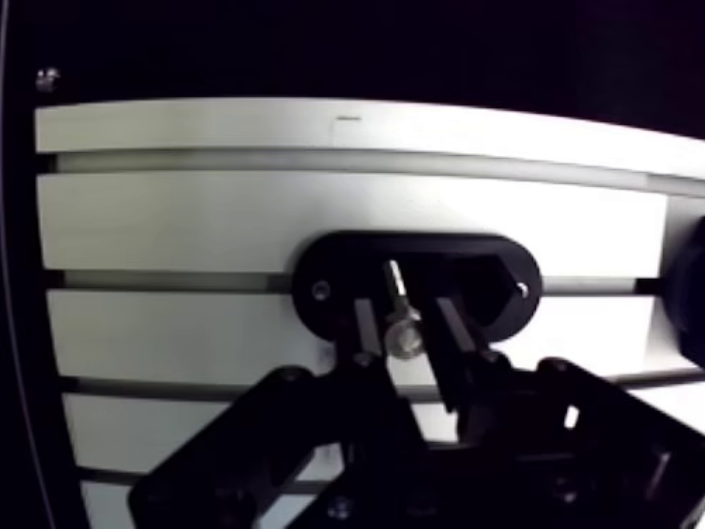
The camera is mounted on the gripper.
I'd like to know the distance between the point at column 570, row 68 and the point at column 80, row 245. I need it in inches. 8.8 in
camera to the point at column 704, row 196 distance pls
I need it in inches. 9.2 in
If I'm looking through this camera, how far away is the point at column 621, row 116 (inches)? 8.6 in
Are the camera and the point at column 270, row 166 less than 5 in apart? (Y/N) N
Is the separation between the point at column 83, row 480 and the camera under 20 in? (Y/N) Y
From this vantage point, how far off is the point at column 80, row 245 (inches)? 8.0 in
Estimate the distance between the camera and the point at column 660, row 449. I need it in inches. 4.0 in
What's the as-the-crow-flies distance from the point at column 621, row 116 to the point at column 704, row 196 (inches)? 2.7 in
